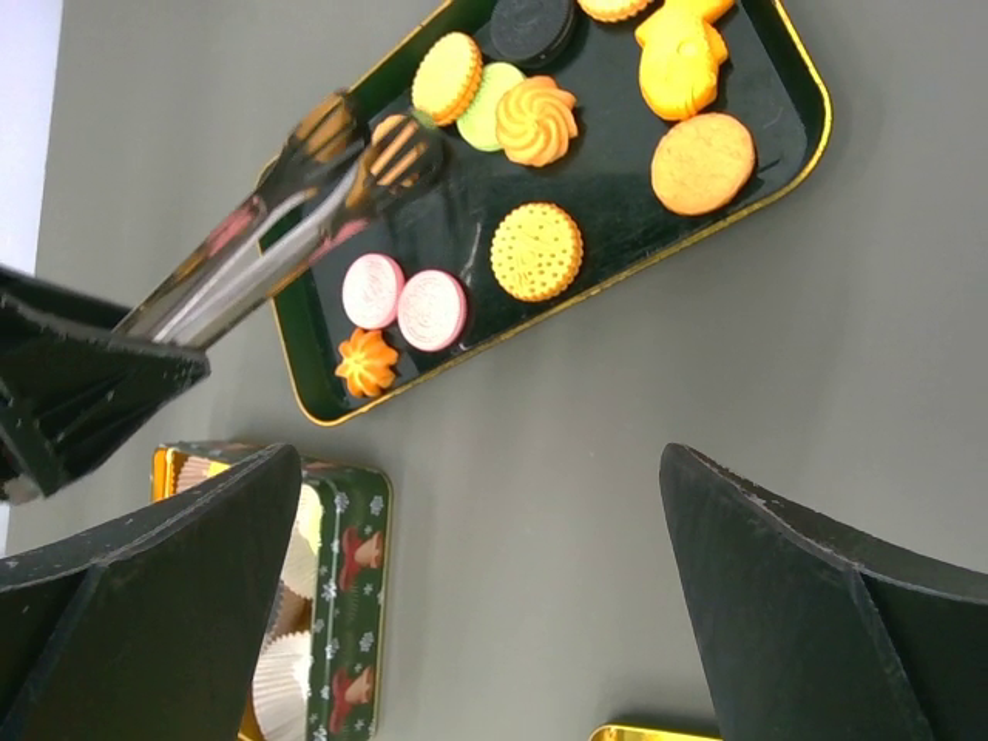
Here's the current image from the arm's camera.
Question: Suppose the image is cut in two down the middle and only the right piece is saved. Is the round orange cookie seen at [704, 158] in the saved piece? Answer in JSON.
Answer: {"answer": "yes"}

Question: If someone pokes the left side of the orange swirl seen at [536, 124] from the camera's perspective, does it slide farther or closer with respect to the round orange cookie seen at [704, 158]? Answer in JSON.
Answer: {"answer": "closer"}

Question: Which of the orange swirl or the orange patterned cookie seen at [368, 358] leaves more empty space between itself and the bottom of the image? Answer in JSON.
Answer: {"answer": "the orange swirl"}

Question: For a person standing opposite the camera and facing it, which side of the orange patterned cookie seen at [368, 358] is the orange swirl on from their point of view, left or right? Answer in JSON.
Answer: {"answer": "left"}

